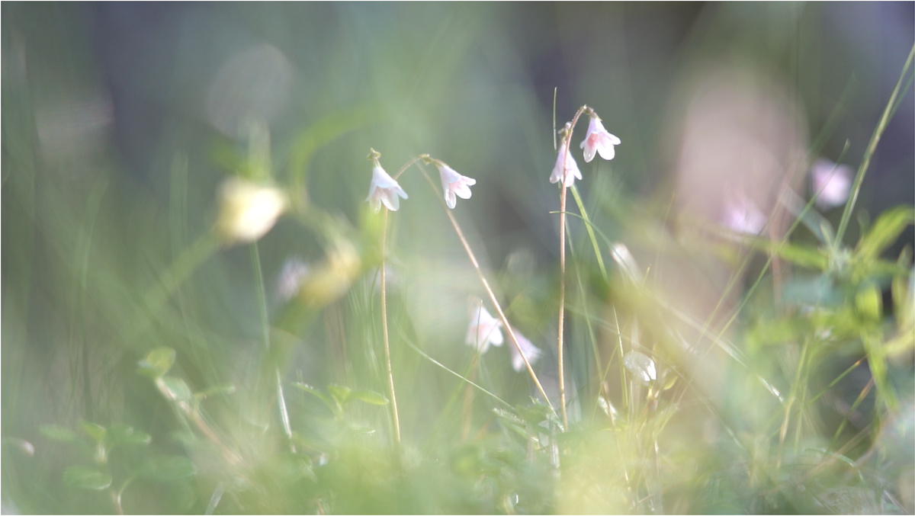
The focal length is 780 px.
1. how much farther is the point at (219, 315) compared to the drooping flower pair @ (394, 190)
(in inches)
2
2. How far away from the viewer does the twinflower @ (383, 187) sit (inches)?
5
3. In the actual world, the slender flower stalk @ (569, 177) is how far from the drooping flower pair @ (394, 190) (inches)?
1
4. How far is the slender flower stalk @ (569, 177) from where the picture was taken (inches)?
5
